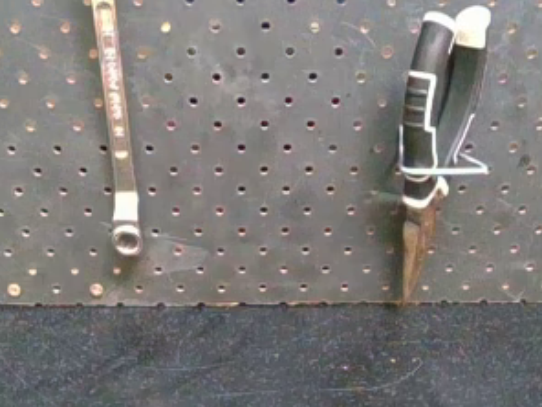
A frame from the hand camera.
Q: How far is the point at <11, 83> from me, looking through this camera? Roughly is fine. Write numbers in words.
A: Thirty-two centimetres.
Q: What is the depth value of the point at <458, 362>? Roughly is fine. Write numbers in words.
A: Thirty-four centimetres.
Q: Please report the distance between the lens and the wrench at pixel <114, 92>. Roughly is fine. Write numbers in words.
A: Thirty-one centimetres.
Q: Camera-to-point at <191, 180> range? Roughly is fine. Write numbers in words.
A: Thirty-four centimetres.
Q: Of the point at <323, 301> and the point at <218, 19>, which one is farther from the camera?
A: The point at <323, 301>.
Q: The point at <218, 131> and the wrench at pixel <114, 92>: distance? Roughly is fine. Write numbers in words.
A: Six centimetres.
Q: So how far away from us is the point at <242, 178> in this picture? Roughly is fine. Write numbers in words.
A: Thirty-five centimetres.
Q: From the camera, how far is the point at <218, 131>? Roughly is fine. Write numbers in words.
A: Thirty-three centimetres.
